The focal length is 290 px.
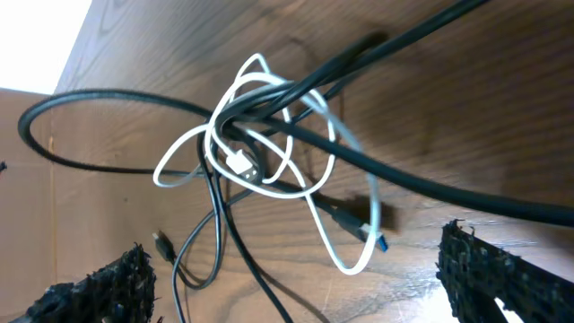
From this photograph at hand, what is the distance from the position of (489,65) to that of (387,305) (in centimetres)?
12.5

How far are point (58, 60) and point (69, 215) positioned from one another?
397 millimetres

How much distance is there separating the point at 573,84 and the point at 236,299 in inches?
9.70

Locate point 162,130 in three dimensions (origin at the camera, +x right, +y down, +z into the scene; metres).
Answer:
(-0.143, -0.035, 0.341)

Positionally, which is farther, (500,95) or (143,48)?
(143,48)

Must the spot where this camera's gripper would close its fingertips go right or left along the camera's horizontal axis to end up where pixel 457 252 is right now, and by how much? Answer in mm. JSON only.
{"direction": "right", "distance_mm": 50}

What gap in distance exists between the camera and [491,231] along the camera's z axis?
0.401ft

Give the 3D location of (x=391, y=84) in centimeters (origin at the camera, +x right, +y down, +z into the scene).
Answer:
(5.6, -4.0, 15.3)

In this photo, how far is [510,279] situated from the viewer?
0.215 feet

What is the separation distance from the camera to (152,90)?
0.365 m

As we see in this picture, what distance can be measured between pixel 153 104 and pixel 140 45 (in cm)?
10.2

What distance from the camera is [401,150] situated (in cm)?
14.9

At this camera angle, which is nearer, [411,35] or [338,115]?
[411,35]

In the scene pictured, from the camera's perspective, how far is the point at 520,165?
11.6 centimetres

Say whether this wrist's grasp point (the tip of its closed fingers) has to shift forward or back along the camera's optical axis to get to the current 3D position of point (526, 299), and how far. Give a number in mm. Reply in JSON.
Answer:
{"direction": "back", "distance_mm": 34}

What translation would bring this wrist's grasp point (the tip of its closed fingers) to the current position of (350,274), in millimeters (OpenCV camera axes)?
(39, 32, 74)

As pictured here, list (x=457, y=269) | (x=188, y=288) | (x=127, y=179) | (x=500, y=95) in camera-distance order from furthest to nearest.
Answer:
(x=127, y=179) > (x=188, y=288) > (x=500, y=95) > (x=457, y=269)

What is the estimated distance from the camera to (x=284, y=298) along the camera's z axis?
20.5 cm

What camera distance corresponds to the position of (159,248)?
329 mm

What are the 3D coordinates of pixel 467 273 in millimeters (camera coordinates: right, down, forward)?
(47, 29, 74)

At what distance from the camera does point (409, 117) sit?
0.481 feet

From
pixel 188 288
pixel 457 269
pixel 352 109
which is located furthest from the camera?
pixel 188 288

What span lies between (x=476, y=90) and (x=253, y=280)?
194 mm

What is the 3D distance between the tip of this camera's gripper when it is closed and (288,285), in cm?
12.0

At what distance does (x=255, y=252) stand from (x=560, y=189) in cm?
18.4

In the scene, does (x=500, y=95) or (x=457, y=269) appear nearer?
(x=457, y=269)

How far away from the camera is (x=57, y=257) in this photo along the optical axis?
0.771 metres
